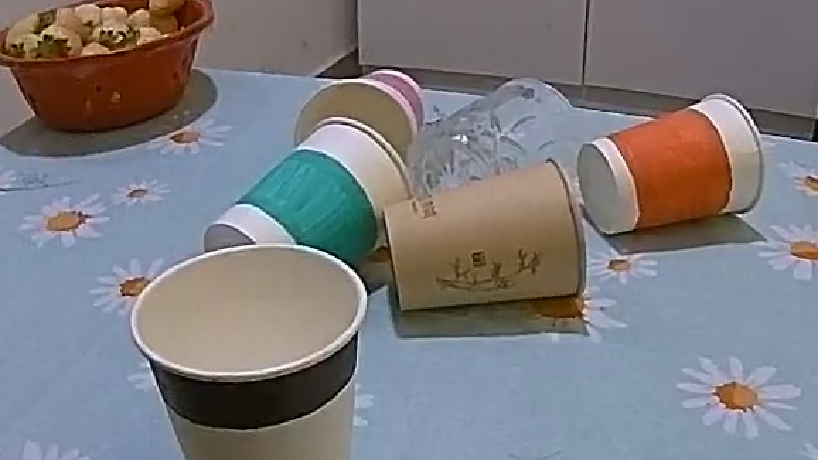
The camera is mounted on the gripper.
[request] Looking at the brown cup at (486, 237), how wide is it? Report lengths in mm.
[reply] roughly 60mm
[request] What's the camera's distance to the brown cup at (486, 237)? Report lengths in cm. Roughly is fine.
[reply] roughly 40cm
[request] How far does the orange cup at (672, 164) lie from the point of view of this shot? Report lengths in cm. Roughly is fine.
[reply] roughly 47cm
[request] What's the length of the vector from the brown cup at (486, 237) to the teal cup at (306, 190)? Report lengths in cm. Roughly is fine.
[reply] roughly 9cm
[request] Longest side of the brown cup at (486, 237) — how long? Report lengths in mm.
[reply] roughly 90mm
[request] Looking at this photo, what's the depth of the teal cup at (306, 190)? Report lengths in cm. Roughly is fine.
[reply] roughly 41cm
